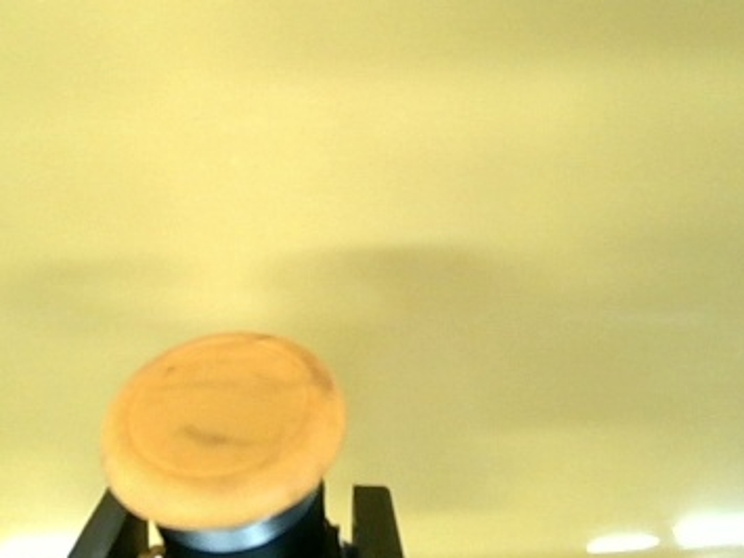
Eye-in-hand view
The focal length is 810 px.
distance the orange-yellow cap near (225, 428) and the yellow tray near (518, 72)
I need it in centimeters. approx 10.2 centimeters
